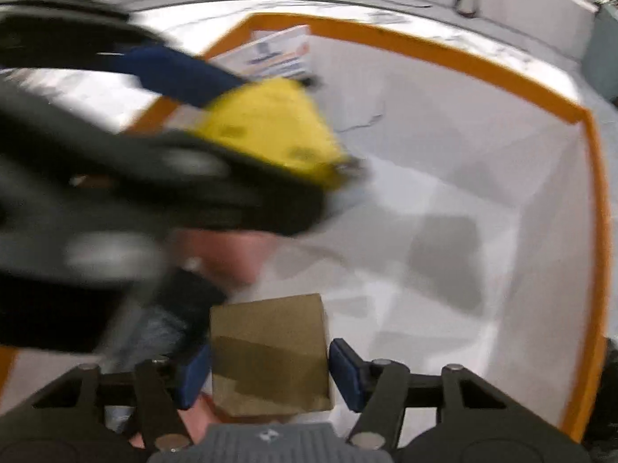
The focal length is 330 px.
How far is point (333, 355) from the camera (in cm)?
12.6
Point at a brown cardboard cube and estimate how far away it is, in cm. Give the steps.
Position in the image: (270, 361)
Edges: (263, 300), (274, 416)
Size in the image = √((274 - 263)² + (416 - 300)²) = 117 px
Actual size ≈ 4.8 cm
Depth = focal length · actual size / size in the image = 330 · 4.8 / 117 = 13.5 cm
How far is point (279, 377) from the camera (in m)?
0.13
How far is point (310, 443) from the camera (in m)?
0.06
